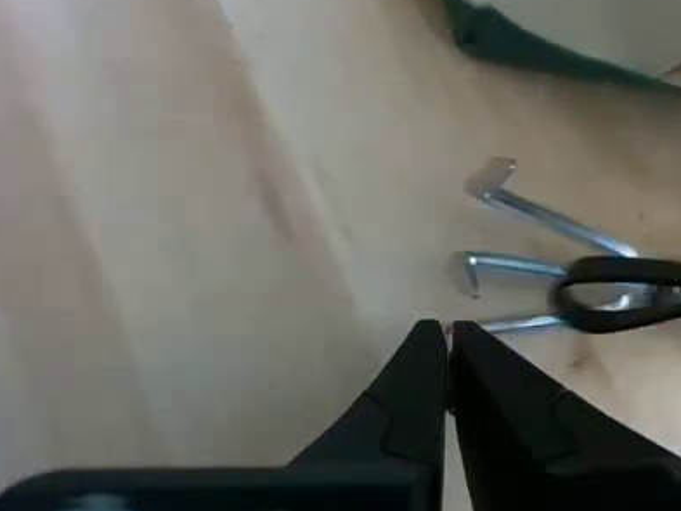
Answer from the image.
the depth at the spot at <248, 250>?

12.2 centimetres

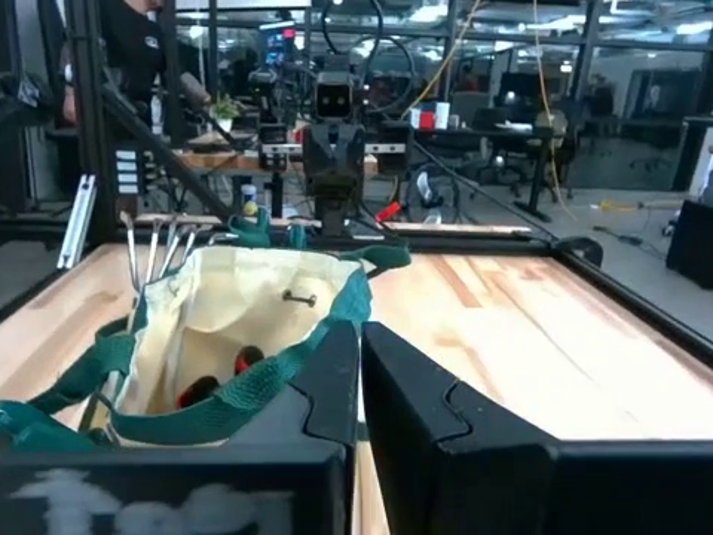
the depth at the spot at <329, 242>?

77.1 centimetres

